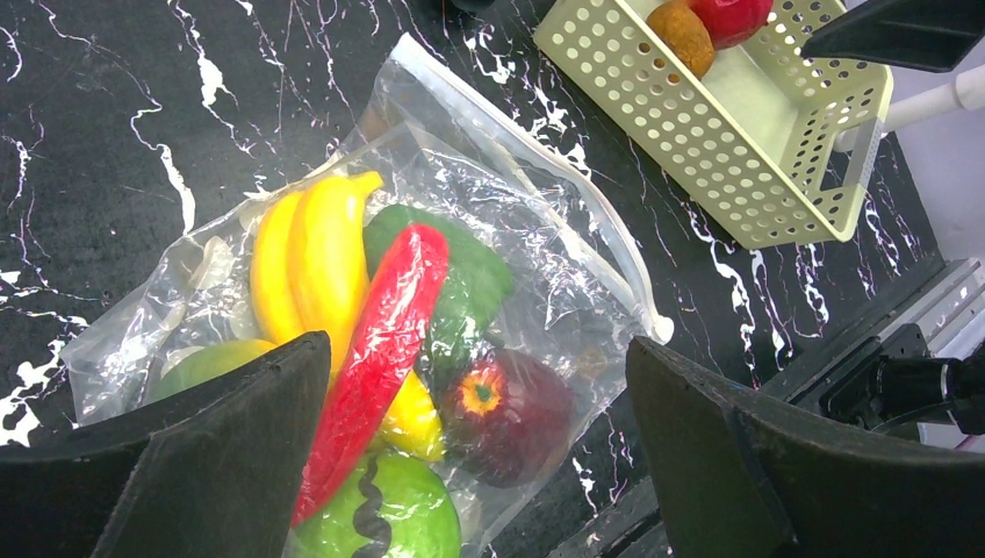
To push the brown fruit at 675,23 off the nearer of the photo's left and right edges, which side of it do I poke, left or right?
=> Left
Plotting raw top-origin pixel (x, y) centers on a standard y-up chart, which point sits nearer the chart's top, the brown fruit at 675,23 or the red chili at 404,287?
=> The red chili
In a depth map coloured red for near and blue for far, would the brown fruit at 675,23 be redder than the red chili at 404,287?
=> No
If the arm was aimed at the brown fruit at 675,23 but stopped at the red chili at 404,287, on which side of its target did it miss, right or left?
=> Left
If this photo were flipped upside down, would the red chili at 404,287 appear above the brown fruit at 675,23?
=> Yes
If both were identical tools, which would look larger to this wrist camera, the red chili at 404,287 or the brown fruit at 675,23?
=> The red chili
